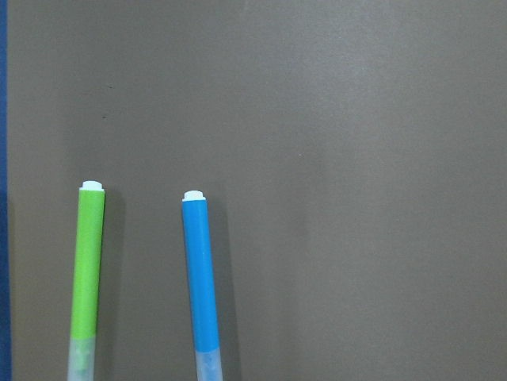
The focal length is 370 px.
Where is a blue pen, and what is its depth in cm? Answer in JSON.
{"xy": [200, 265], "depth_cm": 21.6}
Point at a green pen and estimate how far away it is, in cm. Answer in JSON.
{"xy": [92, 194], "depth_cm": 22.4}
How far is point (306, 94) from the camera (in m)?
0.23
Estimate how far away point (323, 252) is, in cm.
22.7
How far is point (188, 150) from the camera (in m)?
0.24
